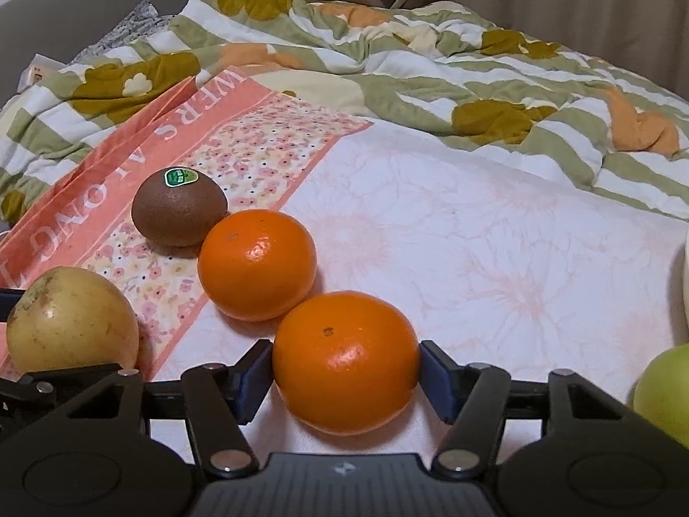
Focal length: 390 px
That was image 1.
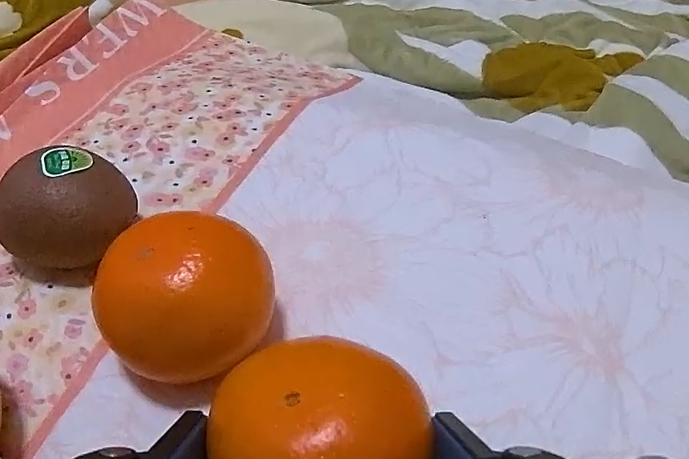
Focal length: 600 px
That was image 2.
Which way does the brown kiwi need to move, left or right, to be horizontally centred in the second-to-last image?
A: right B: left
A

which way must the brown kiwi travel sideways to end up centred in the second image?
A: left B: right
B

